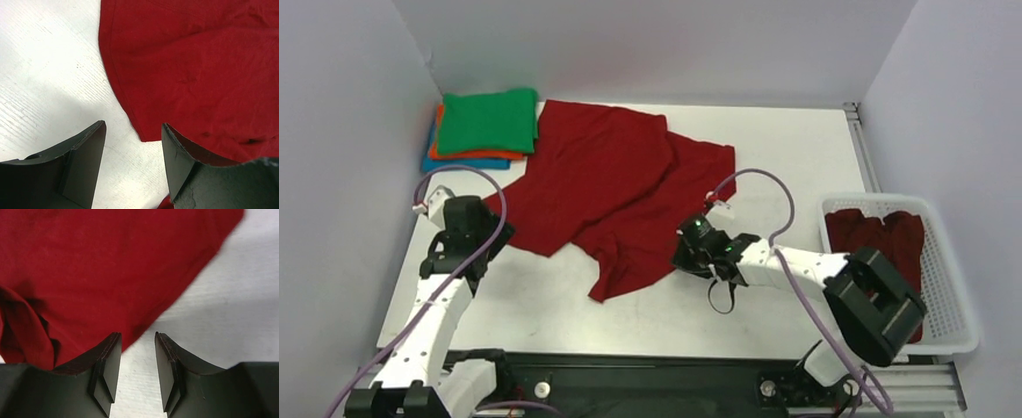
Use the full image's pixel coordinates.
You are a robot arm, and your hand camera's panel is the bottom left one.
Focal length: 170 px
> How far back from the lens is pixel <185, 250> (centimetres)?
~13.1 centimetres.
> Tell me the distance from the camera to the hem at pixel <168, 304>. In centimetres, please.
~14.9 centimetres.
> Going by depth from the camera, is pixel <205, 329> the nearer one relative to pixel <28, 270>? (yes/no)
Yes.
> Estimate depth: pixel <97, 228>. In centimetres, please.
~15.3 centimetres.
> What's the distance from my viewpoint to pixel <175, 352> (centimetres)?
~9.5 centimetres.
